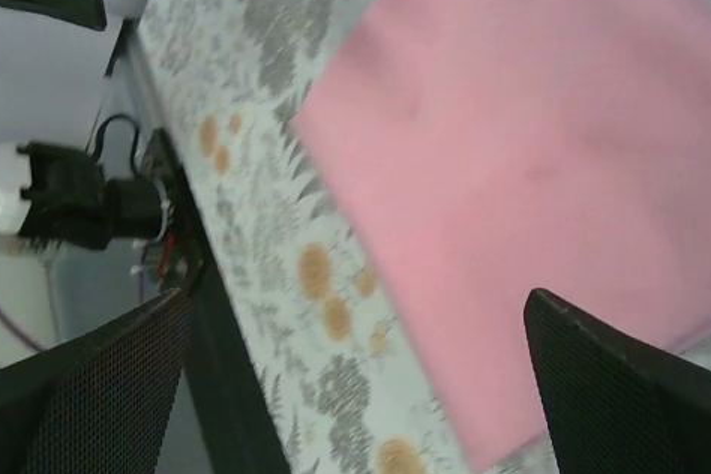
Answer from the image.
Since the floral cloth seen at (x=236, y=41) won't move, the pink cloth seen at (x=536, y=116) must go to the left in the image to meet it.
In terms of distance from the viewer, the floral cloth seen at (x=236, y=41) is, compared with the pink cloth seen at (x=536, y=116), farther.
Sliding the pink cloth seen at (x=536, y=116) over to the floral cloth seen at (x=236, y=41) would move it in the image in this vertical direction: up.
